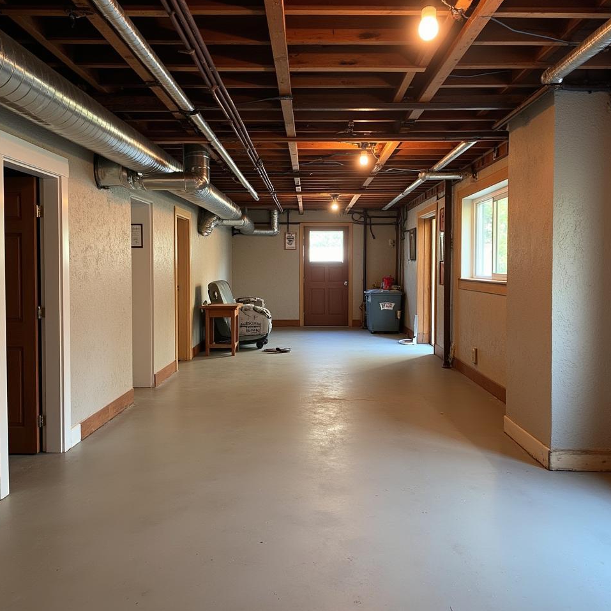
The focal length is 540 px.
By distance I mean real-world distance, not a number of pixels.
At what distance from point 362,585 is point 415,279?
7.55 m

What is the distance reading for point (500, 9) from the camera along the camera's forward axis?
95.1 inches

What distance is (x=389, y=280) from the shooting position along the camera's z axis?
1082 cm

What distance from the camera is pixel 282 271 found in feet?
37.8

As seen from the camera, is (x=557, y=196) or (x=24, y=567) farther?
(x=557, y=196)

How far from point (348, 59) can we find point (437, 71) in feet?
1.70

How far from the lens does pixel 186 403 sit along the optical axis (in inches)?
205

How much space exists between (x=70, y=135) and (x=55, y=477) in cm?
206

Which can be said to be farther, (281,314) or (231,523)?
(281,314)

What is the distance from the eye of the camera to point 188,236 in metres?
7.35

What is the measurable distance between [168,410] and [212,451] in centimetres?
127

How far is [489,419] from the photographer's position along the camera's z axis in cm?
459

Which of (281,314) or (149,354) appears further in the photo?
(281,314)

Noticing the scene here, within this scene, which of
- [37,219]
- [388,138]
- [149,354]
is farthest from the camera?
[149,354]

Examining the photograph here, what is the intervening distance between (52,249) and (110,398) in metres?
1.53

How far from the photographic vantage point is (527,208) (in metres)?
3.78

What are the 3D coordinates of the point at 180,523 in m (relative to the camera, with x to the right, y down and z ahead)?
(-0.62, 1.08, 2.71)

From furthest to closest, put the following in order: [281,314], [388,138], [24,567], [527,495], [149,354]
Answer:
[281,314]
[149,354]
[388,138]
[527,495]
[24,567]

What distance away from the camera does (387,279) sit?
1082cm

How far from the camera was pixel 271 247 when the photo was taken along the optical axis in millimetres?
11499

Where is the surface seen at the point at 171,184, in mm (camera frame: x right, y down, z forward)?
(-1172, -1061, 4748)

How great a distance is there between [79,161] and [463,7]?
2871 mm

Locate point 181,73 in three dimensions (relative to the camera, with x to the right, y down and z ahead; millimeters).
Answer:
(-769, -1444, 3366)
